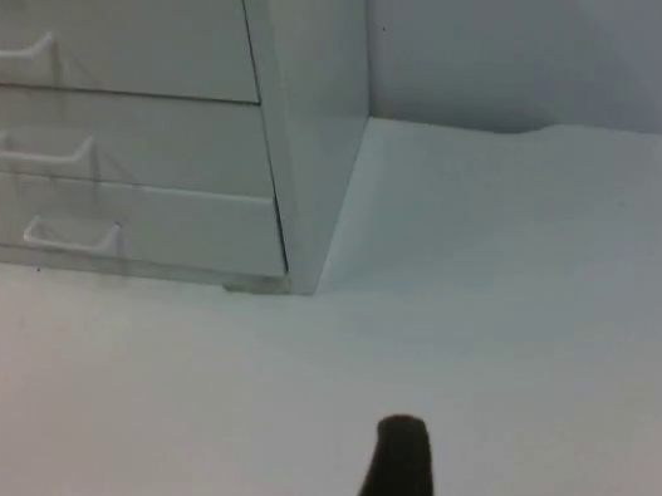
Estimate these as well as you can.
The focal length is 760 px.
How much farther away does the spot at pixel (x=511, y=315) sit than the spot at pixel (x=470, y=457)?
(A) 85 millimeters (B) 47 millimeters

A

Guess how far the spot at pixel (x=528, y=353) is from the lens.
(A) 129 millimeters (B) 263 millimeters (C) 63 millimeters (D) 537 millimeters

D

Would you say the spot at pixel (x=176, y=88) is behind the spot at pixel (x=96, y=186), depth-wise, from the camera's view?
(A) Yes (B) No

B

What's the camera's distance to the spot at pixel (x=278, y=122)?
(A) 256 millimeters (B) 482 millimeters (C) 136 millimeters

B

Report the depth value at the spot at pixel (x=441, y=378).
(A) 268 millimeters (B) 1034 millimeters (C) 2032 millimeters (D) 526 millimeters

D

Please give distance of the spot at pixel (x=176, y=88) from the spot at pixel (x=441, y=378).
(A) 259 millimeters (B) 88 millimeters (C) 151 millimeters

A

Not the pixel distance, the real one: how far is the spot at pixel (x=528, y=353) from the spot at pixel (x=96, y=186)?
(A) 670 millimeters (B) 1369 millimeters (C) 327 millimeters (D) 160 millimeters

C

